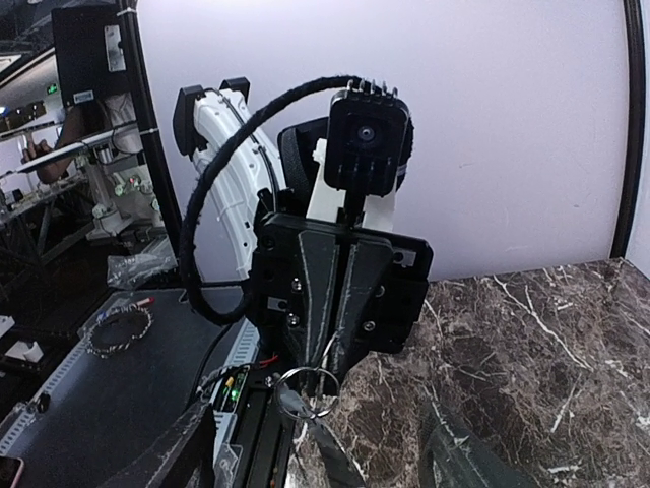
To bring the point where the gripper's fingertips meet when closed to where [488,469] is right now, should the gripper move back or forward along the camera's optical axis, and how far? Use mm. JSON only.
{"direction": "back", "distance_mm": 37}

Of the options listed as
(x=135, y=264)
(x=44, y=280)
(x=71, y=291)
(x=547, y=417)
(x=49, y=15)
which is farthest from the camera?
(x=44, y=280)

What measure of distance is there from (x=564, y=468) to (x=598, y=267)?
1.606 feet

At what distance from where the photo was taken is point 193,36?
54.0 centimetres

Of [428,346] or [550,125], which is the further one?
[550,125]

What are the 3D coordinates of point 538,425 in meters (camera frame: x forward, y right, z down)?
(0.323, 0.271, 0.218)

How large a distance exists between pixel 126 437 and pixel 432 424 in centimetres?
48.0

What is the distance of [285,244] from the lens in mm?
185

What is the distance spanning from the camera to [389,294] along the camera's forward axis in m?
0.193

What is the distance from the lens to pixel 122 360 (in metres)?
0.544

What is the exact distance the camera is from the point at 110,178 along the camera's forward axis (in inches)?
41.94

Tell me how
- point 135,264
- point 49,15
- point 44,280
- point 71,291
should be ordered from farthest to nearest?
point 44,280 > point 71,291 > point 135,264 > point 49,15

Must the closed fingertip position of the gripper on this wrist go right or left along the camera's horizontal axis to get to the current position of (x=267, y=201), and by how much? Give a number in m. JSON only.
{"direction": "left", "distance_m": 0.045}

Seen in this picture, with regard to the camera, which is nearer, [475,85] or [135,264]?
[475,85]

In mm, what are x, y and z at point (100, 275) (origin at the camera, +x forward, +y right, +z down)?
(2629, -1871, 258)

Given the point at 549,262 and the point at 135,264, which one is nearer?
the point at 549,262

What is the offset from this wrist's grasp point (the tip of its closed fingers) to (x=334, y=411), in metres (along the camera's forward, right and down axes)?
(0.322, 0.024, 0.162)

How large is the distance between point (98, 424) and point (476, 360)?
573mm

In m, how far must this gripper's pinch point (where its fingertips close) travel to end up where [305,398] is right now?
0.033

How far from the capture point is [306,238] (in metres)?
0.172

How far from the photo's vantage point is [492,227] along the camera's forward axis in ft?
2.119

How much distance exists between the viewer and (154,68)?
57.1 cm

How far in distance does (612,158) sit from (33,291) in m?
3.840

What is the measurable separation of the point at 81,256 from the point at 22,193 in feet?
3.146

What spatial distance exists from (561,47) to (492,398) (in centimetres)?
62.9

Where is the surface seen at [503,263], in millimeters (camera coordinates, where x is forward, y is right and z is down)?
(676, 404, 40)

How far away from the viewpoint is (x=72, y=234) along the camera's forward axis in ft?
10.377
